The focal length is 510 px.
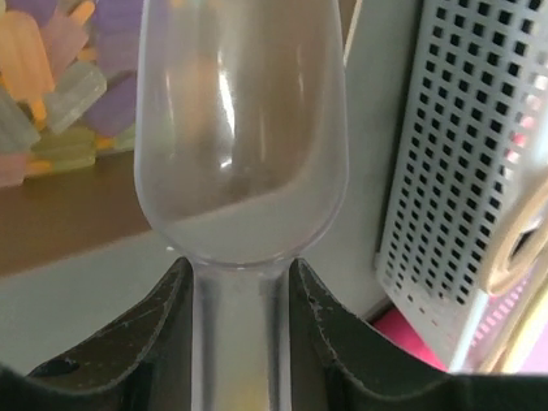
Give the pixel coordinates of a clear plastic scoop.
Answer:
(238, 78)

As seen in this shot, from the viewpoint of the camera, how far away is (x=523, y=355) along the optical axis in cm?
37.8

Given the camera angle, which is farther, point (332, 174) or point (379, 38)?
point (379, 38)

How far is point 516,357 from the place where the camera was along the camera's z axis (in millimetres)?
378

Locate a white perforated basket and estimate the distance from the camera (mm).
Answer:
[493,117], 267 mm

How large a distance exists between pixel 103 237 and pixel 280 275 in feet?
0.183

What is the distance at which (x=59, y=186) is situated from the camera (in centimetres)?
17.4

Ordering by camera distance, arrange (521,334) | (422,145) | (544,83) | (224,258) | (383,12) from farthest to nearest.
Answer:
(521,334), (422,145), (383,12), (544,83), (224,258)

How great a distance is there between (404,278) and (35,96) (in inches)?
11.97

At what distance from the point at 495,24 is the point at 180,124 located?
0.187 metres

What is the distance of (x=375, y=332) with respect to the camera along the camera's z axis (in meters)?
0.095

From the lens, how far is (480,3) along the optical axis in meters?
0.256

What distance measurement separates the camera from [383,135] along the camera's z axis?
345 mm

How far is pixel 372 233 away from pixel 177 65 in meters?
0.293

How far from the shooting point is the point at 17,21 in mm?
150

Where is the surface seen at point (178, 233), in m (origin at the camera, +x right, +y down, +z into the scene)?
(-0.025, 0.007, 0.133)

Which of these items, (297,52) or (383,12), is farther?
(383,12)

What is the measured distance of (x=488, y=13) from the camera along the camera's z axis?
0.831ft

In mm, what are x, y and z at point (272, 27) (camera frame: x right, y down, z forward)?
(0, -49, 141)
